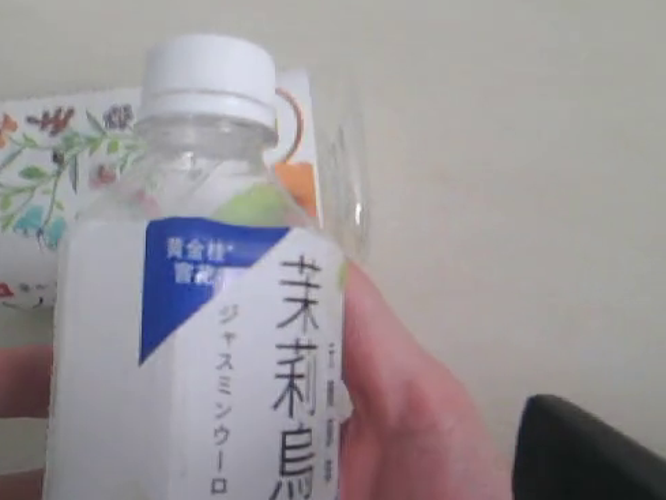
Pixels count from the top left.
up/down move to align with the blue-label bottle at (214,365) (tool frame): up 2 centimeters
axial distance tip to the floral bottle at (23,187): 9 centimeters
the floral bottle at (23,187) lateral side: left
the blue-label bottle at (214,365) range from camera: 11 centimeters
